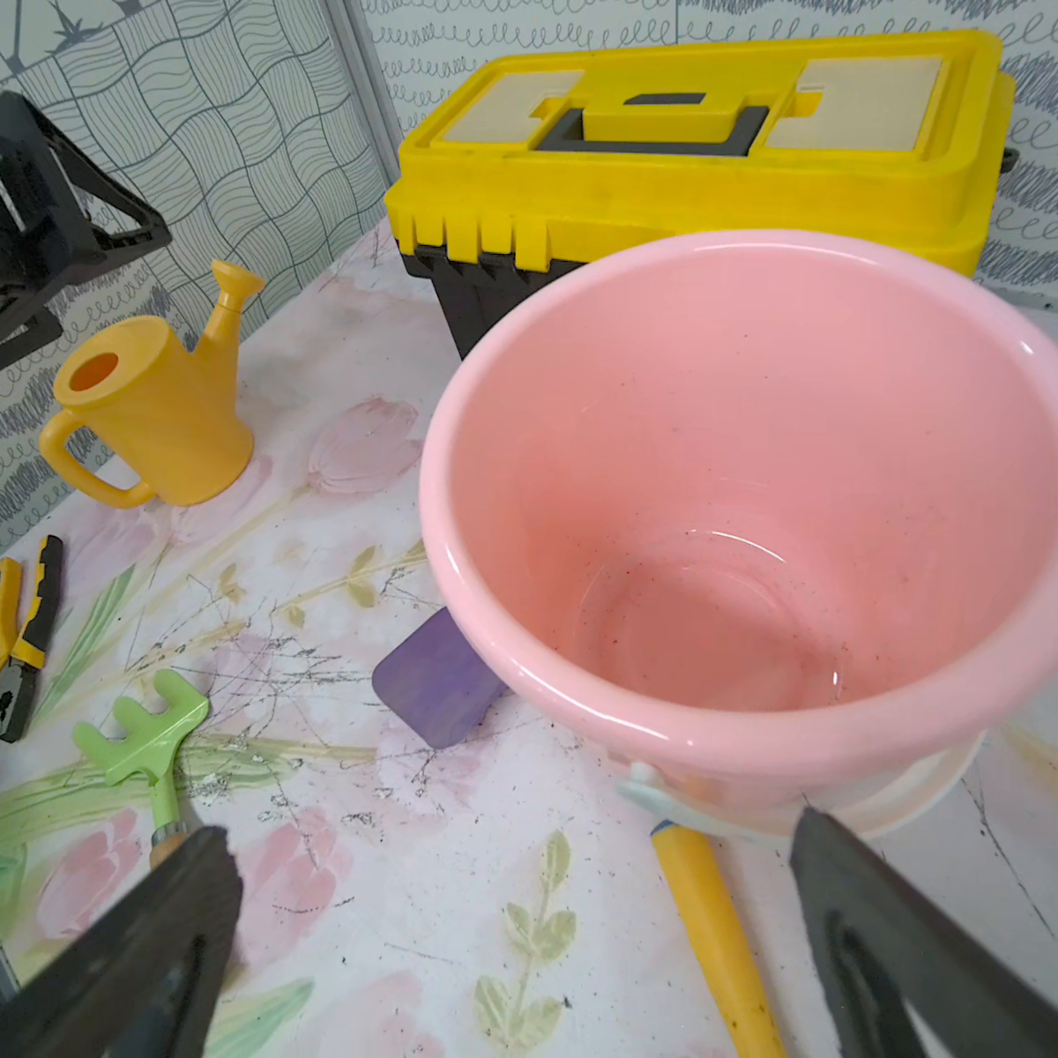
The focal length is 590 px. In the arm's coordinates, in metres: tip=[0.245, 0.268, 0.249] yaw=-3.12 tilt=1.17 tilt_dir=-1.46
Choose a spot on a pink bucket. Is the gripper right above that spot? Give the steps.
Pink bucket: at (777, 519)
Spot straight below the gripper: (612, 985)
Error right in the image ~ 0.117 m
Error up in the image ~ 0.196 m
Image right, in the arm's axes = (cos(yaw), sin(yaw)) = (cos(-3.12), sin(-3.12)) = (-1.000, -0.022)
Image up, in the arm's axes = (-sin(yaw), cos(yaw)) = (0.022, -1.000)
Move = error right * image right + error up * image up = 0.117 * (-1.000, -0.022) + 0.196 * (0.022, -1.000) = (-0.113, -0.199) m
Goal = tip + move = (0.245, 0.268) + (-0.113, -0.199) = (0.132, 0.069) m
Distance to move = sqrt((-0.113)**2 + (-0.199)**2) = 0.229 m
Lined up (within 0.02 m)? 0.229 >= 0.02, so no
